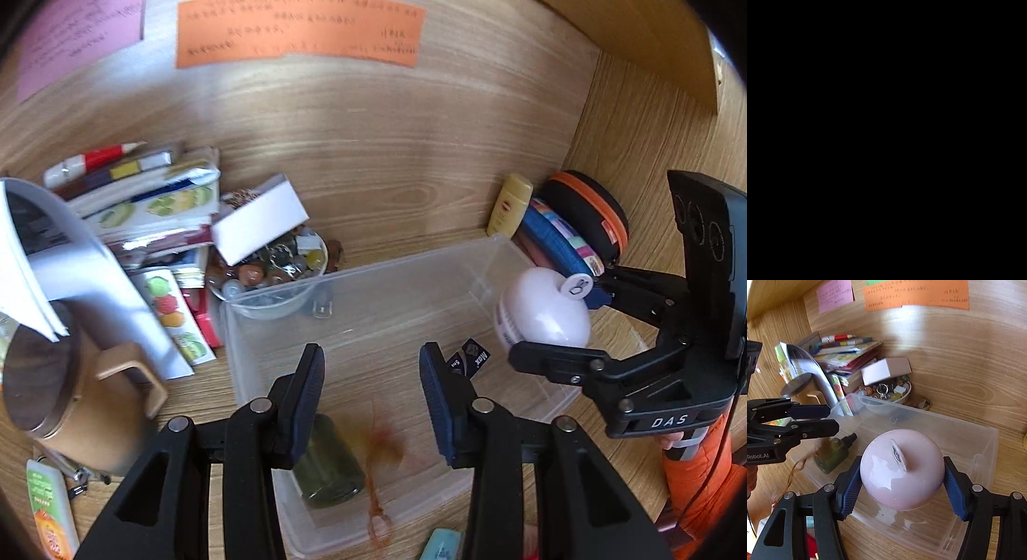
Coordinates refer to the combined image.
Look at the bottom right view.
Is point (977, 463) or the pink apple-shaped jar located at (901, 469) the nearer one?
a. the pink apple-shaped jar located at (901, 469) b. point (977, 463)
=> a
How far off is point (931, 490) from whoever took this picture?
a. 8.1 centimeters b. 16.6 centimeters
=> a
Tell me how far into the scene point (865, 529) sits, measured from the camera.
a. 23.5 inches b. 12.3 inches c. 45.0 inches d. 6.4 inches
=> d
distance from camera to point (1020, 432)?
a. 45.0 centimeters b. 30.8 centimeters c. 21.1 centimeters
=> c
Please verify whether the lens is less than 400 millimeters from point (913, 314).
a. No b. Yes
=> b
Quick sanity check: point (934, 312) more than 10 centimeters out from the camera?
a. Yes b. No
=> a
